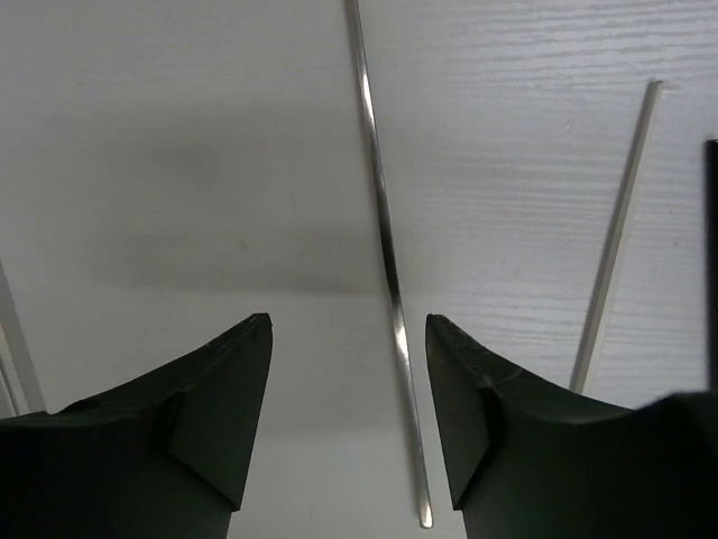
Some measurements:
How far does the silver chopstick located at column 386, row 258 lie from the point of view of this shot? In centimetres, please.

About 16.7 cm

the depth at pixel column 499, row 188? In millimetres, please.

About 156 mm

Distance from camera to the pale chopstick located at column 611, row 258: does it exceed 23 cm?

No

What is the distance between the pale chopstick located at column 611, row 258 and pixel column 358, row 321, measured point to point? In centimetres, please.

About 9.9 cm

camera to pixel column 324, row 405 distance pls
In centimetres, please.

About 19.3 cm

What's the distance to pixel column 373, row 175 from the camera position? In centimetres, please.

About 15.7 cm

